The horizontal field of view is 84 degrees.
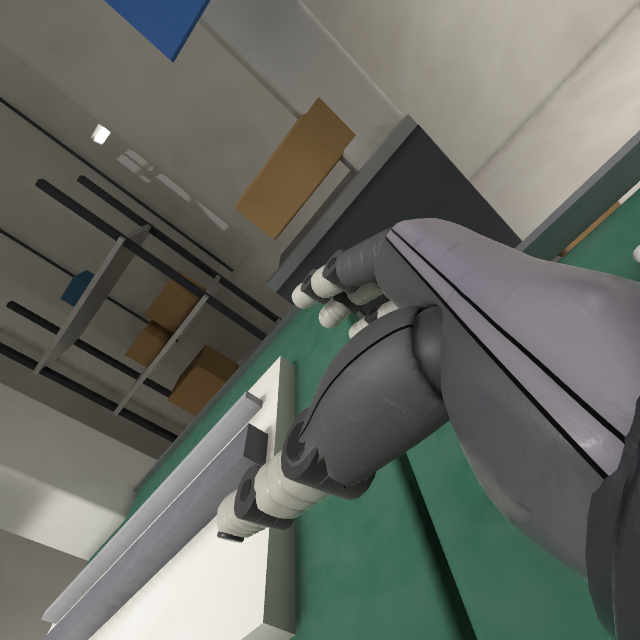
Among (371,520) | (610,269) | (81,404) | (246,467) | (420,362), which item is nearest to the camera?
(420,362)

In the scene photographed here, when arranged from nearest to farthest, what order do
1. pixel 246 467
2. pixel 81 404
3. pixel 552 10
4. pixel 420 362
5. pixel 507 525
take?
pixel 420 362 < pixel 507 525 < pixel 246 467 < pixel 552 10 < pixel 81 404

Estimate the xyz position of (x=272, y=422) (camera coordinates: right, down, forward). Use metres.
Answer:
(-0.081, 0.175, 0.604)

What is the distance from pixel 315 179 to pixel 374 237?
1.14 metres

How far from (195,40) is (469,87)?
1.69m

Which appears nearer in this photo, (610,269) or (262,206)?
(610,269)

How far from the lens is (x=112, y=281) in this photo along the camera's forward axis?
2.19 m

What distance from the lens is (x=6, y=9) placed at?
1.94m

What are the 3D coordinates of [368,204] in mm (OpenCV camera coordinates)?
(158, -376, 1150)

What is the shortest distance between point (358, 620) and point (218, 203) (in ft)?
8.17

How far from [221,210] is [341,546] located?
2.42 metres

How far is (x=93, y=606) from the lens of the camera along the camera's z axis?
0.64 metres

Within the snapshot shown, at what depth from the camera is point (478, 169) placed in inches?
96.72

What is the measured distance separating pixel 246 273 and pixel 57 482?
5.810 ft

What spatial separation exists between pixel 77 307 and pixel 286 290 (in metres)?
1.38

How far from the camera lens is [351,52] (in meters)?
2.13

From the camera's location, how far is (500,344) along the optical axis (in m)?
0.06

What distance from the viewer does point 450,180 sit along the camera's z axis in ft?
3.73

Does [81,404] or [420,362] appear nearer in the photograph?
[420,362]

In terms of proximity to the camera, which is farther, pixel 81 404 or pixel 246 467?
pixel 81 404

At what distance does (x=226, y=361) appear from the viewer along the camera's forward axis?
96.72 inches

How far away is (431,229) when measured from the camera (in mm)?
102

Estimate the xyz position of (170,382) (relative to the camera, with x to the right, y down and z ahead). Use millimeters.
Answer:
(-1272, 532, 3008)
